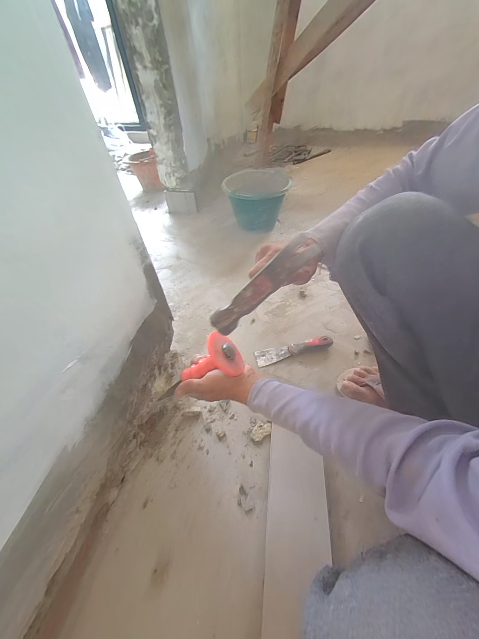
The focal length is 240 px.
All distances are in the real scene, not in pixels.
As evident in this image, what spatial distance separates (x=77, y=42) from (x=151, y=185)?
0.953 metres

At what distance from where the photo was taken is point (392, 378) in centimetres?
41.1

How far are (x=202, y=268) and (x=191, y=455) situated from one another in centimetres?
59.6

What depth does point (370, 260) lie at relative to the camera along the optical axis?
26.0 cm

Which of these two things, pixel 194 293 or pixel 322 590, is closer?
pixel 322 590

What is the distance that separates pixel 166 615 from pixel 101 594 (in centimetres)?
10.0

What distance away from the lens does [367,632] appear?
0.389 feet

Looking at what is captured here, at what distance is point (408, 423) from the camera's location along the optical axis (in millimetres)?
241

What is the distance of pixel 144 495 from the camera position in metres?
0.422

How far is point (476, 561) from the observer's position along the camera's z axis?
5.64 inches

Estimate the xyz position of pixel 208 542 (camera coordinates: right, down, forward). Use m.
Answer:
(-0.049, 0.358, 0.379)

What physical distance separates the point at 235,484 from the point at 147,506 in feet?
0.516

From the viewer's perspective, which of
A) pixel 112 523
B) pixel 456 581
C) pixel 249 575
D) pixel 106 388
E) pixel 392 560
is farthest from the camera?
pixel 112 523

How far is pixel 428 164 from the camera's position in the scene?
0.992 ft

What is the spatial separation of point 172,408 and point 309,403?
0.338 meters

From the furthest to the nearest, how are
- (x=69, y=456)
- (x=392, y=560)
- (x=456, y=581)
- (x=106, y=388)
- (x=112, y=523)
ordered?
(x=112, y=523) → (x=106, y=388) → (x=69, y=456) → (x=392, y=560) → (x=456, y=581)

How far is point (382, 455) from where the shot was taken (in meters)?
0.221

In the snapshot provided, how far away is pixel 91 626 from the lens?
0.326 metres

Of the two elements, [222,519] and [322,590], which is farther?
[222,519]

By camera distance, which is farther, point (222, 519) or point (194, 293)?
point (194, 293)

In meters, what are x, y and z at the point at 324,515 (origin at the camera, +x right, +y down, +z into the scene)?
(0.132, 0.305, 0.369)

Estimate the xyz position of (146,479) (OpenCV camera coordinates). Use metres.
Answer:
(-0.173, 0.296, 0.438)

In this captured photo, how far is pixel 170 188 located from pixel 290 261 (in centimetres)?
101.0
